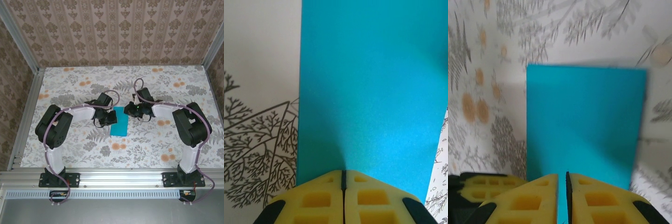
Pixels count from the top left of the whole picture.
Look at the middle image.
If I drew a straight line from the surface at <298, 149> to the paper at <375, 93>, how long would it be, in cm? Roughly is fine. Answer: about 4 centimetres
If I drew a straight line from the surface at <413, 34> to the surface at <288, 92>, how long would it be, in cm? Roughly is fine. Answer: about 7 centimetres
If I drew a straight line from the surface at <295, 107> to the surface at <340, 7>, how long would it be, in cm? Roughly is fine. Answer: about 4 centimetres
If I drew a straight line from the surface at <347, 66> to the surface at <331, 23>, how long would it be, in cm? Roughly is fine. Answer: about 2 centimetres
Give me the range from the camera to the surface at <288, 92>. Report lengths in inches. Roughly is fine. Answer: about 3 inches
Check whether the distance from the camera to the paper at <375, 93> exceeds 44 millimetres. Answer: yep
